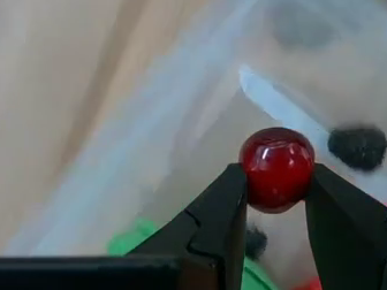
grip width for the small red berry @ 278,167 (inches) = 0.7
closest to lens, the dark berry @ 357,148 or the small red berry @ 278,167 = small red berry
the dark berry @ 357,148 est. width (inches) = 1.0
